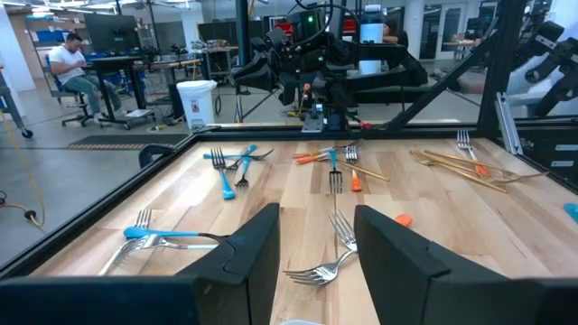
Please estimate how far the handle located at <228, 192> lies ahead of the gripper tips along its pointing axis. 35 centimetres.
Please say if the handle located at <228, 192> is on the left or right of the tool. Left.
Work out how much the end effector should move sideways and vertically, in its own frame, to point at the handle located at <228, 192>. Left 12 centimetres / down 16 centimetres.
